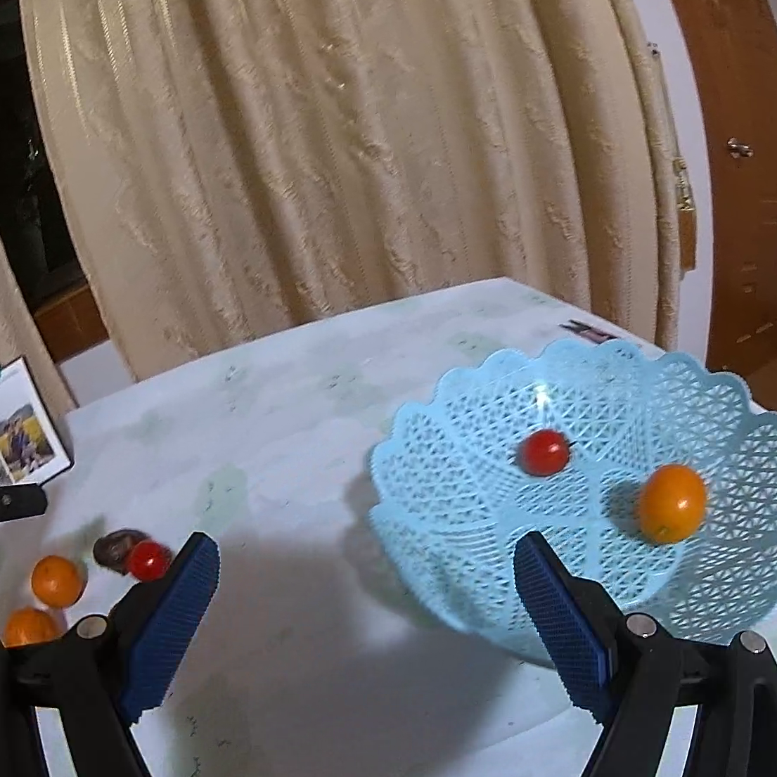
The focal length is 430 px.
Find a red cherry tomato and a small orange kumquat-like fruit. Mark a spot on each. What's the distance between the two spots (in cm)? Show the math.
Red cherry tomato: pixel (543, 452), depth ≈ 22.9 cm
Small orange kumquat-like fruit: pixel (671, 503), depth ≈ 15.7 cm
Offset in the image plane ≈ 4.3 cm
Depth offset = 22.9 - 15.7 = 7.2 cm
Distance = √(offset in the image plane² + depth offset²) = √(4.3² + 7.2²) = 8.4 cm
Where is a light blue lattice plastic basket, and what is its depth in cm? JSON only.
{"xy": [459, 470], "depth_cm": 23.5}
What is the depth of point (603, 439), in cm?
23.7
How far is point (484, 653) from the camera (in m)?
0.160
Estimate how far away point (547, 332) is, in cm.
39.6
